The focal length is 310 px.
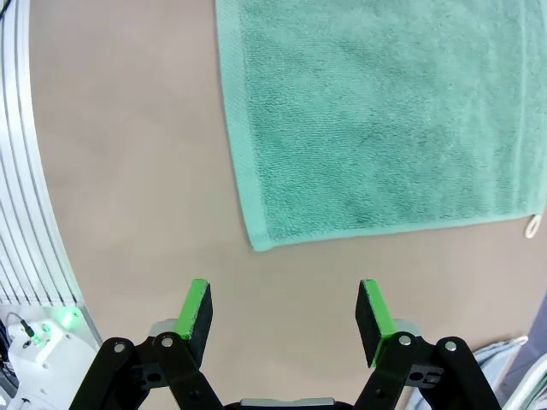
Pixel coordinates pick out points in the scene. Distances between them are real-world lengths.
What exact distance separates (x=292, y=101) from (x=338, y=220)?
0.101 m

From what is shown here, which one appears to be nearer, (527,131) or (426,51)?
(426,51)

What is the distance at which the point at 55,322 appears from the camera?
41.0cm

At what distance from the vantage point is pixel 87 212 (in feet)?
0.744

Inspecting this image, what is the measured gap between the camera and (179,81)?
0.652ft

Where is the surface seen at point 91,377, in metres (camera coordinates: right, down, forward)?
(-0.055, 0.051, 0.072)

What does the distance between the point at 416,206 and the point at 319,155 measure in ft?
0.324

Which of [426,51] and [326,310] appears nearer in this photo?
[426,51]

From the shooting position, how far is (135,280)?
0.253 metres

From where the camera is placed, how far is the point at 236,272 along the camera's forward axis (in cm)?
25.6

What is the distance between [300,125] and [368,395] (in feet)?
0.602

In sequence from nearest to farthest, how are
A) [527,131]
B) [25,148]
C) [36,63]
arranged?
[36,63], [527,131], [25,148]

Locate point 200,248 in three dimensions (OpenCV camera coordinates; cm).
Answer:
(-6.0, 3.1, 24.7)

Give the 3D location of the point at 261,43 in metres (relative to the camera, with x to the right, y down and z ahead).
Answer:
(-0.009, -0.117, 0.193)

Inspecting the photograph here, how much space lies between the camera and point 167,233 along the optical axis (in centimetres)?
23.9

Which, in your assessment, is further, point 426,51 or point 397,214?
point 397,214

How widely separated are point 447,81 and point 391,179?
9.8 centimetres

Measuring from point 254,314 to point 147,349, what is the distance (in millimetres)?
189

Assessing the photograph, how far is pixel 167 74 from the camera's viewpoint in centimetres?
19.6

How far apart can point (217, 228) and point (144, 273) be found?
8.1 centimetres

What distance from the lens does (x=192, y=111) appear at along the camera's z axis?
20.7cm

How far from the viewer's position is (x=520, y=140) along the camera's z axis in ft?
0.762

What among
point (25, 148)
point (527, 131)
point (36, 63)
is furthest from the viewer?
point (25, 148)
